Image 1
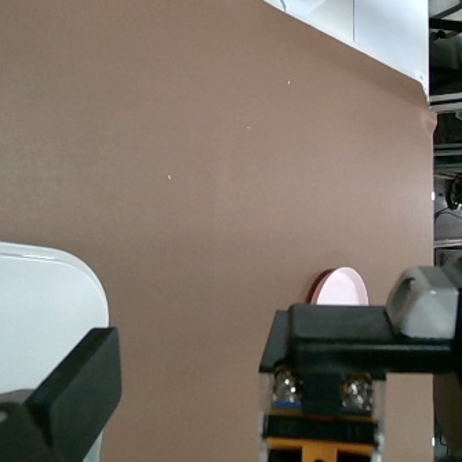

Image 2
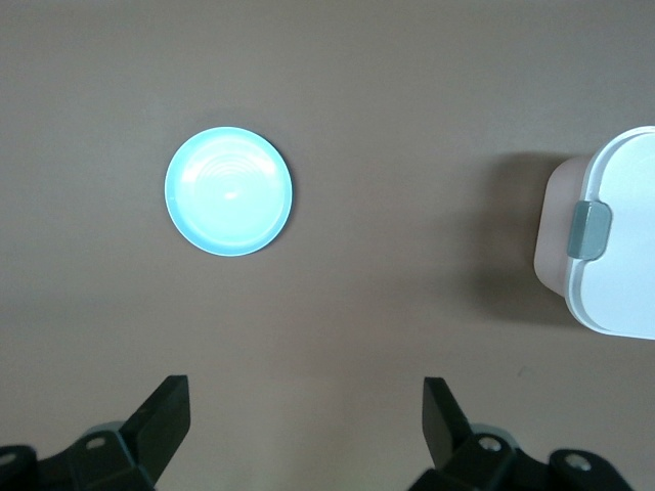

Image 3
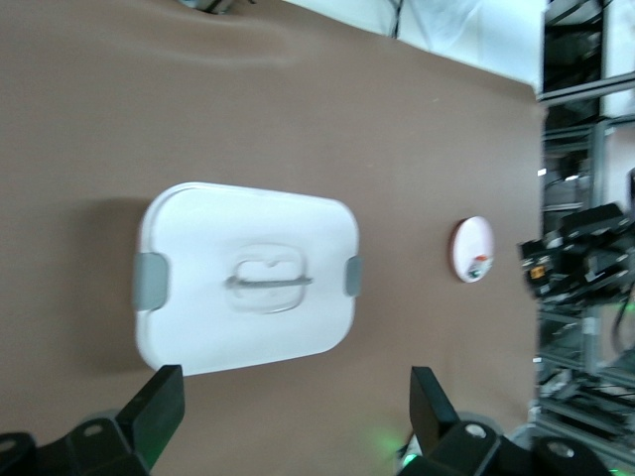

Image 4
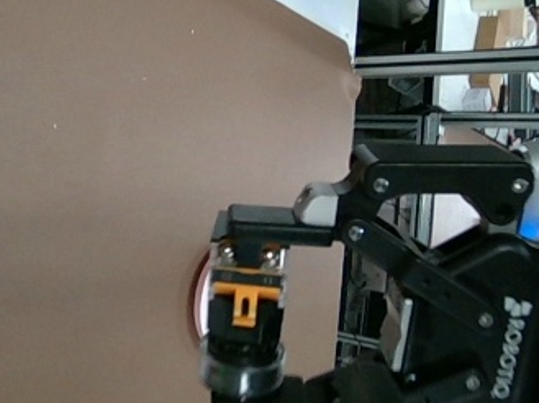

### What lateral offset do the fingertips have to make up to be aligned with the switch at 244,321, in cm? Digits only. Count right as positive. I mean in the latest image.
2.6

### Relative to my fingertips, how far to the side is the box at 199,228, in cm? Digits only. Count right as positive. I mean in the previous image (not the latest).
-13.6

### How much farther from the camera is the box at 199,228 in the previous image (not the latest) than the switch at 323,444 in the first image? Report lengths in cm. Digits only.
33.1

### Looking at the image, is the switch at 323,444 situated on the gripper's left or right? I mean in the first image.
right

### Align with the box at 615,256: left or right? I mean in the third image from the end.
right

